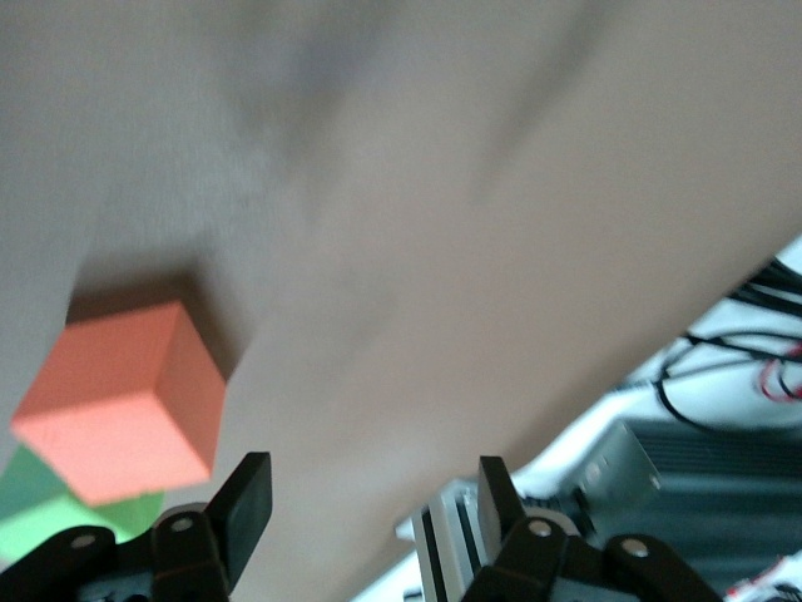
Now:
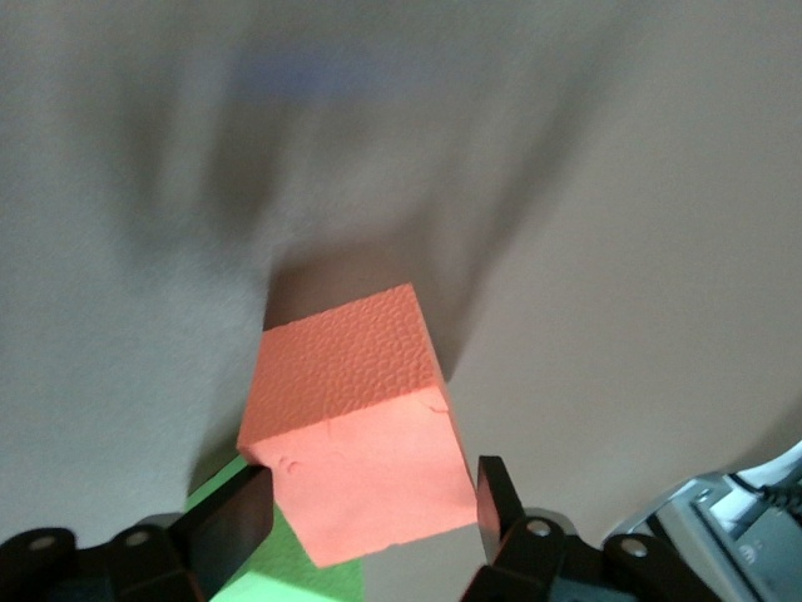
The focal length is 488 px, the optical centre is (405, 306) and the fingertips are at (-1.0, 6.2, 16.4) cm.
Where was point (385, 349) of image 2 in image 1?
[135, 357]
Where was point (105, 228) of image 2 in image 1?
out of view
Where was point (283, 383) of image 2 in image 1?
[60, 374]
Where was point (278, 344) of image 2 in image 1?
[70, 340]
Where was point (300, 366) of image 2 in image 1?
[76, 362]
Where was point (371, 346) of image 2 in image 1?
[128, 353]
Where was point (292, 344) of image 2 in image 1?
[79, 342]
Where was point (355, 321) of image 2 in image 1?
[128, 329]
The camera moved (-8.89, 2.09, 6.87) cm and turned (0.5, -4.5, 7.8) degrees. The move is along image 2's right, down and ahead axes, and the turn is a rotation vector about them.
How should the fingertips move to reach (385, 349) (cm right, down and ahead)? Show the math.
In image 1: (135, 357)
Lens distortion: small
Without the rotation = (135, 357) rotated by (-0.5, 4.5, -7.8) degrees = (192, 392)
Parallax in x = 192 - 385 = -193 px
Pixels from centre = 192 - 405 = -213 px
Depth = (focal length * move right - pixels from centre * move ahead) / parallax = (488 * (-8.89) - (-213) * 6.87) / (-193) = (-4338.32 - (-1463.31)) / (-193) = -2875.01 / (-193) = 14.9 cm
Right of the camera = (x - centre x) * depth / focal length = (385 - 405) * 14.9 / 488 = -0.6 cm
Down from the camera = (y - centre y) * depth / focal length = (349 - 306) * 14.9 / 488 = 1.3 cm
From the fingertips = (right, down, depth) - fingertips = (-0.6, 1.3, 14.9) - (-1.0, 6.2, 16.4) = (0.4, -4.9, -1.5) cm
If I closed now, would that point be between the fingertips? no
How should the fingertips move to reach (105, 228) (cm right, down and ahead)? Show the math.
In image 1: out of view, so can't triangulate
Estimated depth: about 14.7 cm
Right of the camera = (x - centre x) * depth / focal length = (105 - 405) * 14.7 / 488 = -9.0 cm
Down from the camera = (y - centre y) * depth / focal length = (228 - 306) * 14.7 / 488 = -2.3 cm
From the fingertips = (right, down, depth) - fingertips = (-9.0, -2.3, 14.7) - (-1.0, 6.2, 16.4) = (-8.0, -8.5, -1.7) cm
If I closed now, would that point be between the fingertips? no
